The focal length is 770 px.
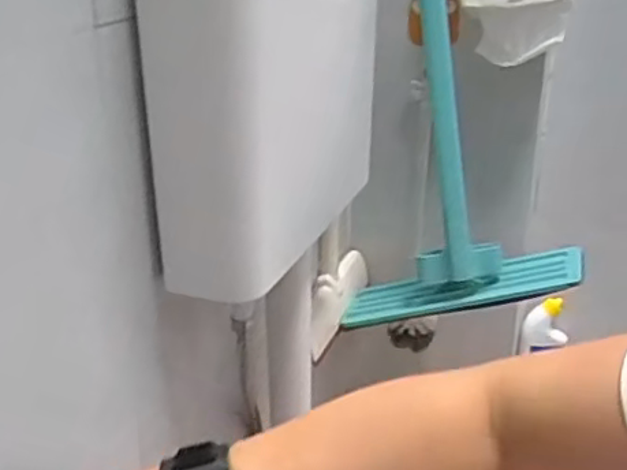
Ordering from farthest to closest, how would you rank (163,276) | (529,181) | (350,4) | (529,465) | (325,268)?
(529,181), (325,268), (350,4), (163,276), (529,465)

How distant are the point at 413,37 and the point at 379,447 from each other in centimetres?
81.8

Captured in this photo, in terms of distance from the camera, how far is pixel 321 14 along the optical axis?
2.874ft

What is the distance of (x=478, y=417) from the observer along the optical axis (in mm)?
361

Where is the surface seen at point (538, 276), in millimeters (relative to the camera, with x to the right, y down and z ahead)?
(302, 55, 1014)

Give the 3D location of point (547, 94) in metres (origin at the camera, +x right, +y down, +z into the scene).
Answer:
(0.368, -0.220, 1.188)

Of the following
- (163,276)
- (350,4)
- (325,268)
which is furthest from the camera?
(325,268)

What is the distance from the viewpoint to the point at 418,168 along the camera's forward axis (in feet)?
3.863

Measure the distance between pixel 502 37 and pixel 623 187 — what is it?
0.571 meters

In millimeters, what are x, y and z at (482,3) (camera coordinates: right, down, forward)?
(214, -291, 951)

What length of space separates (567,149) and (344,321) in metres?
0.522

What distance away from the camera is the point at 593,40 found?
1.124 meters

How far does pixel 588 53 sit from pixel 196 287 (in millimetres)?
752

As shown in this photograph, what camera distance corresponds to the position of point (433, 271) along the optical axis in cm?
109.9

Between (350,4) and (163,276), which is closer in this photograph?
(163,276)

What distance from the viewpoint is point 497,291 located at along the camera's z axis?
1.020 m

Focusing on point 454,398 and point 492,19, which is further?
point 492,19

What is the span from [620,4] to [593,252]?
573mm

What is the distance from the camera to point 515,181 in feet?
4.350

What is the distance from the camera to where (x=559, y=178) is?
1343mm

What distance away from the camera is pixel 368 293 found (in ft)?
3.743

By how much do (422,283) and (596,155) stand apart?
454 millimetres

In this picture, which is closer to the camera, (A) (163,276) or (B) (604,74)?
(A) (163,276)
